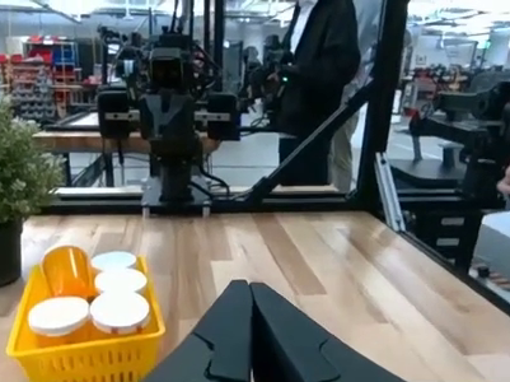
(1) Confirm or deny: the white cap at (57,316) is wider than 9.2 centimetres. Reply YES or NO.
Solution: NO.
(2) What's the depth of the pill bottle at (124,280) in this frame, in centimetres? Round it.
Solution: 36 centimetres.
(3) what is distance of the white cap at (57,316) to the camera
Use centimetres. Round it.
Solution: 31 centimetres.
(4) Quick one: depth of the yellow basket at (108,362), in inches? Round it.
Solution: 12 inches.
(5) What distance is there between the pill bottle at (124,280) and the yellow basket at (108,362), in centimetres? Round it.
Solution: 7 centimetres.
